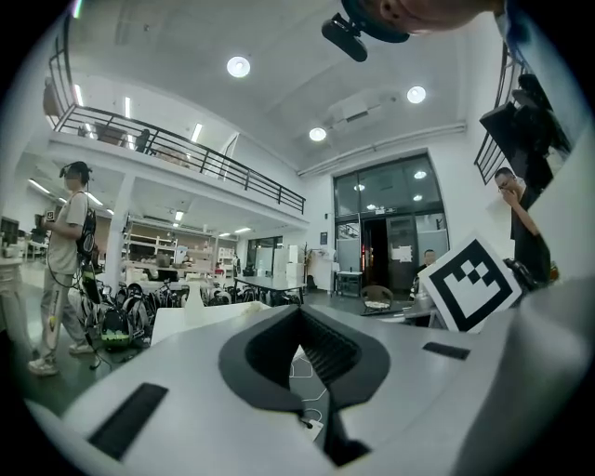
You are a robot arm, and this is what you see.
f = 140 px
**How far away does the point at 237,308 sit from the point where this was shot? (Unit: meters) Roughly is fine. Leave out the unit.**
0.86

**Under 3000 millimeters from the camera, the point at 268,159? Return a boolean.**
False

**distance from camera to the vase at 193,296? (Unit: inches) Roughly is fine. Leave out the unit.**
22

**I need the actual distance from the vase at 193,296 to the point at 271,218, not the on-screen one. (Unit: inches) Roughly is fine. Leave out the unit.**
152

